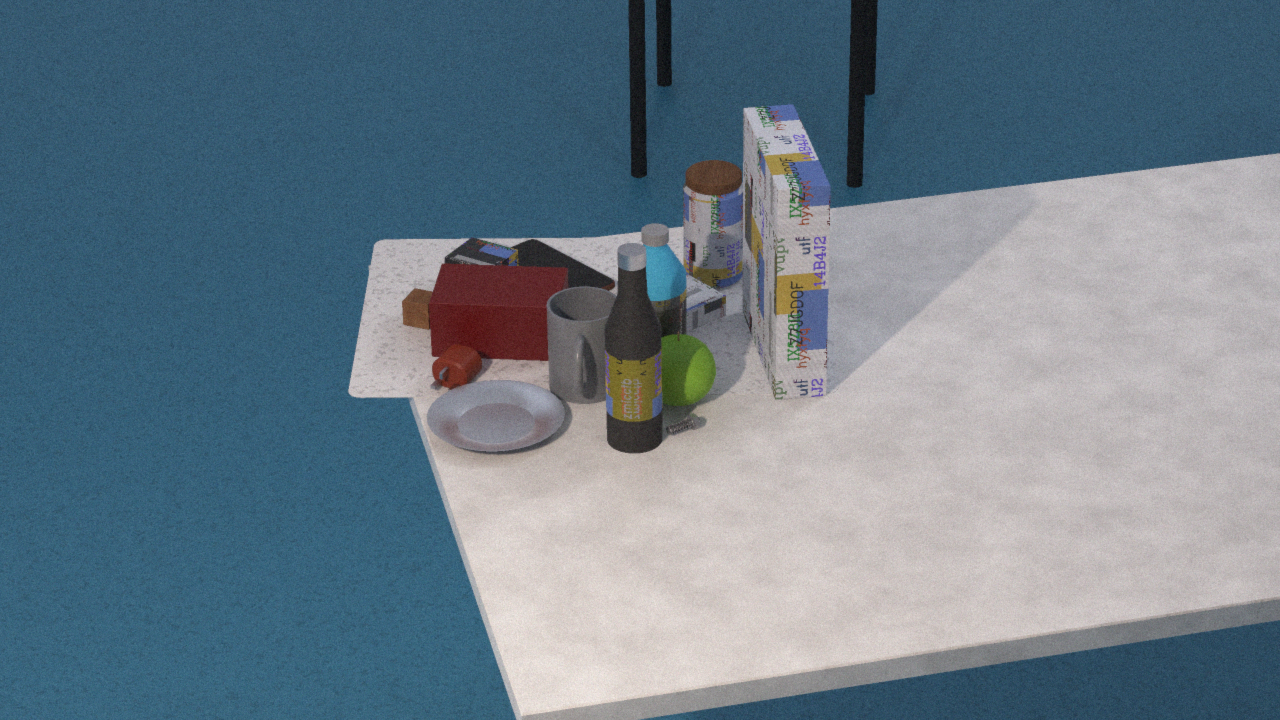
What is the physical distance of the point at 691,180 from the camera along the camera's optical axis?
3454 millimetres

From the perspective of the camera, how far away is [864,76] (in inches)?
201.80

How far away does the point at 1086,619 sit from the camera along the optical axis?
292.6 cm

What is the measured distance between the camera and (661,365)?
317.4 cm

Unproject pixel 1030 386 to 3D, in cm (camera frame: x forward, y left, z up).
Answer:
(331.2, -43.2, -2.9)

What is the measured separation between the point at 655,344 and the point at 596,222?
1993 millimetres

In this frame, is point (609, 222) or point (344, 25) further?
point (344, 25)

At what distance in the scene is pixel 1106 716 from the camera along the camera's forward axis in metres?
3.905

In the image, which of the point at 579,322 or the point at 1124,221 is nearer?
the point at 579,322

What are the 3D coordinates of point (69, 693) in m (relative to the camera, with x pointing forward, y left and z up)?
(3.977, 0.758, -0.443)

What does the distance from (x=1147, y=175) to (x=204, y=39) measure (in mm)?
2562

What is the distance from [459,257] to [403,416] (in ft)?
3.709

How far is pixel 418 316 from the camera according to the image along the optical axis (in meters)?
3.432

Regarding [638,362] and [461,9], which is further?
[461,9]

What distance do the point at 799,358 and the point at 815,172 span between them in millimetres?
213

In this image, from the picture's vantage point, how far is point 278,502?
437.5 centimetres

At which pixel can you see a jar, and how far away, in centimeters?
(713, 223), 346.3 centimeters

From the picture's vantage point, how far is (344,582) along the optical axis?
4194 mm

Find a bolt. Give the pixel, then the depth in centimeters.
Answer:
(684,424), 323.1 centimeters
